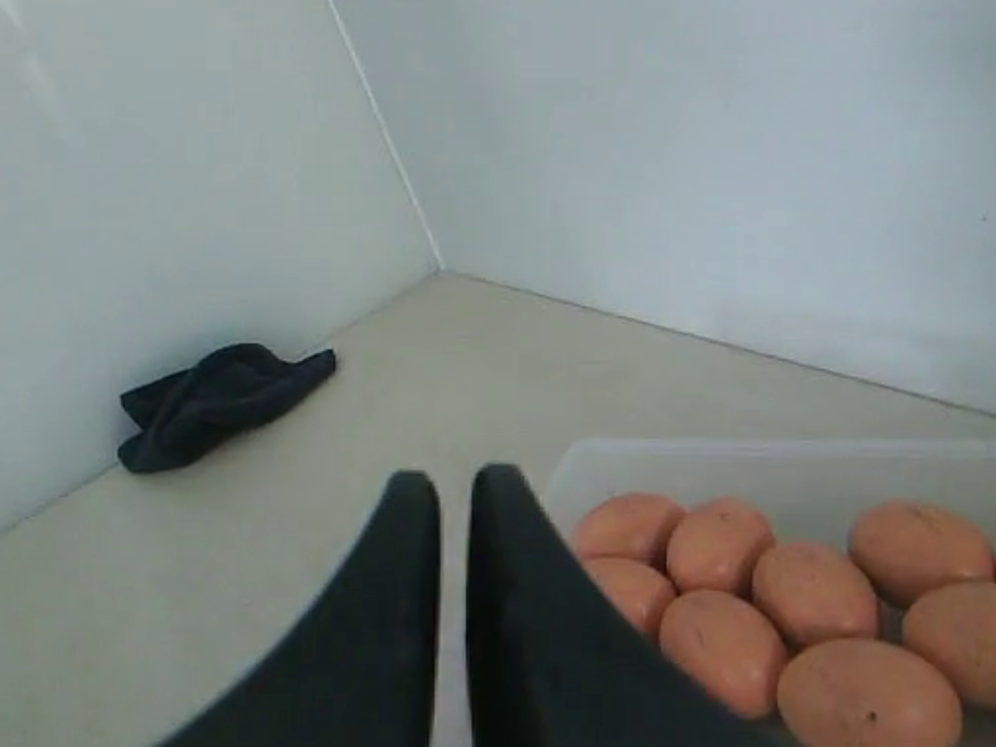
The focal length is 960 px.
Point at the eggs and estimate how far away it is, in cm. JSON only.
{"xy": [807, 623], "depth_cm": 36.3}
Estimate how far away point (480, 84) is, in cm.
77.4
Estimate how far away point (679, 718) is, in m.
0.07
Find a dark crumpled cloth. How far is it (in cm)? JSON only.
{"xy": [213, 400], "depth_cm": 85.8}
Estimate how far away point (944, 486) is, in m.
0.42
